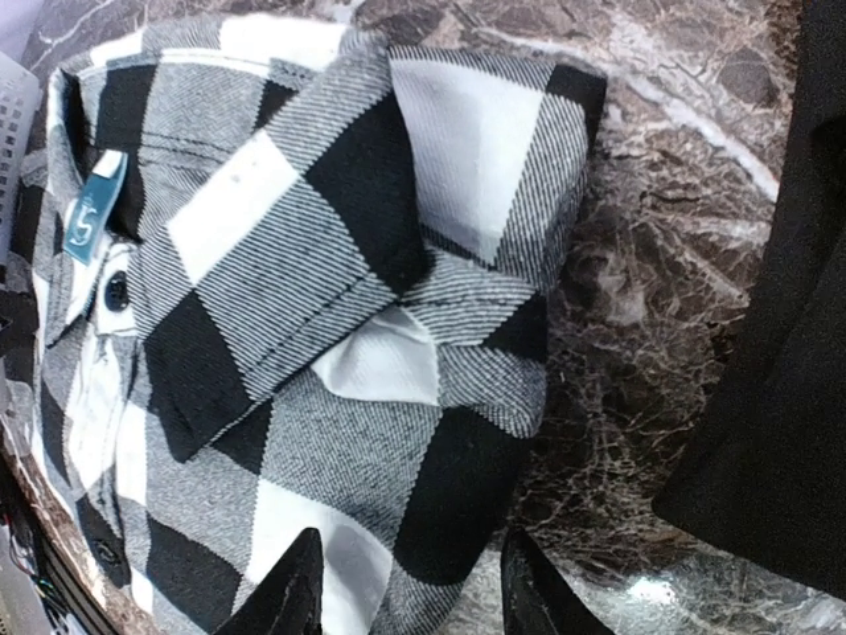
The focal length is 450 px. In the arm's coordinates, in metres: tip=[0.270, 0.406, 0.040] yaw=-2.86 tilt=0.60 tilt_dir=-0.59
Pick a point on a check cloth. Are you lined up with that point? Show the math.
Check cloth: at (295, 343)
Going straight down, the gripper lands at: (412, 548)
Offset right in the picture: about -0.019 m
Offset up in the picture: about 0.047 m
Picture right, in the arm's axes = (cos(yaw), sin(yaw)) = (cos(-2.86), sin(-2.86)) = (-0.961, -0.278)
Picture up, in the arm's axes = (-sin(yaw), cos(yaw)) = (0.278, -0.961)
Move = offset right * picture right + offset up * picture up = -0.019 * (-0.961, -0.278) + 0.047 * (0.278, -0.961) = (0.031, -0.040) m
Target = tip + move = (0.270, 0.406) + (0.031, -0.040) = (0.301, 0.366) m
Distance to move = sqrt(0.031^2 + (-0.040)^2) = 0.051 m
Lined up (within 0.02 m)? 0.051 >= 0.02, so no
